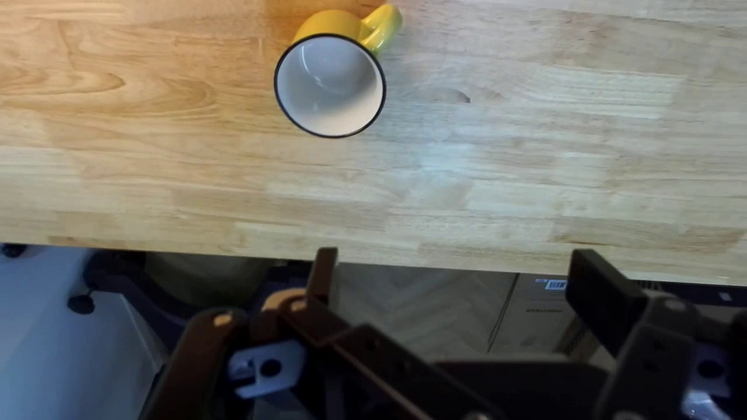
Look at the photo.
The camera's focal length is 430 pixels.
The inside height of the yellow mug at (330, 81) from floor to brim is 82 mm.
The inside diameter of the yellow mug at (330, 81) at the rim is 88 mm.
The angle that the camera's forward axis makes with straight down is 42°.
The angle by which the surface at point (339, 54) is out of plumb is 89°.
